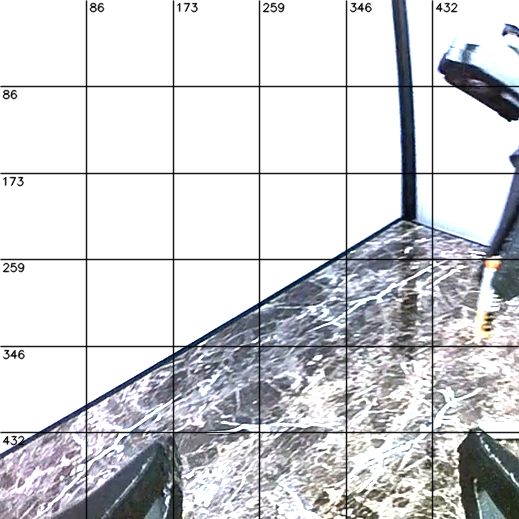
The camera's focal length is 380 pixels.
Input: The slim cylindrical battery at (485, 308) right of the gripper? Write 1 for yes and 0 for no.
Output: 1
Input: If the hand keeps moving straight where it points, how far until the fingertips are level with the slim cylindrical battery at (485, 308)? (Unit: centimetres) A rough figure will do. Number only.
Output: 9
